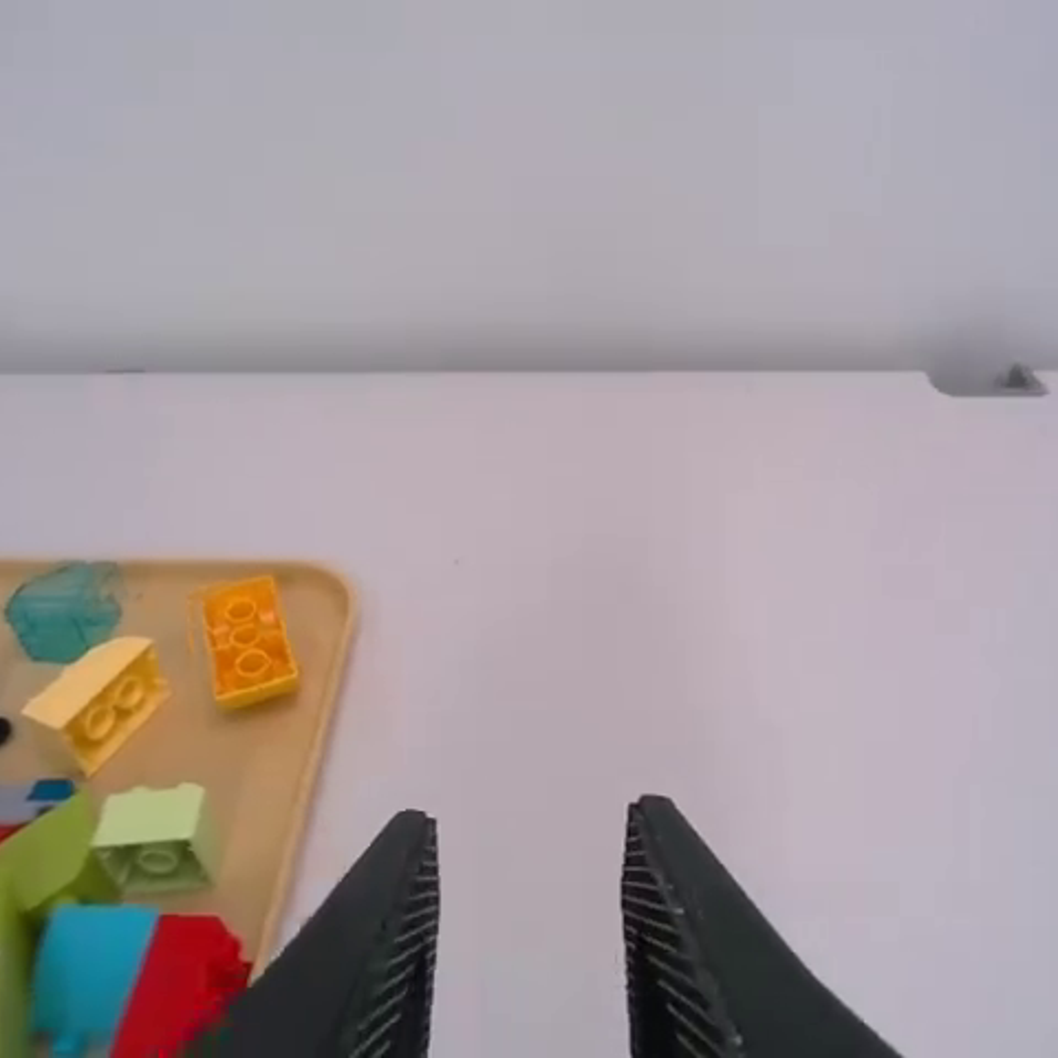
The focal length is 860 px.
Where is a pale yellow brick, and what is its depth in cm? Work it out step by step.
Pixel: (100, 702)
Endpoints: (68, 666), (133, 732)
Size in the image = √((133 - 68)² + (732 - 666)²) = 93 px
True size ≈ 3.6 cm
Distance = focal length · true size / size in the image = 860 · 3.6 / 93 = 33.3 cm
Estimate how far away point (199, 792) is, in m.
0.28
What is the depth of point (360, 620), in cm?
38.9
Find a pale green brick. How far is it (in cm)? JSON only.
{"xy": [155, 834], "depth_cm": 27.1}
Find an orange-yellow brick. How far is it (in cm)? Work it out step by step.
Pixel: (250, 640)
Endpoints: (207, 651), (287, 636)
Size in the image = √((287 - 207)² + (651 - 636)²) = 81 px
True size ≈ 3.2 cm
Distance = focal length · true size / size in the image = 860 · 3.2 / 81 = 34.0 cm
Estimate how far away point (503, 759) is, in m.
0.33
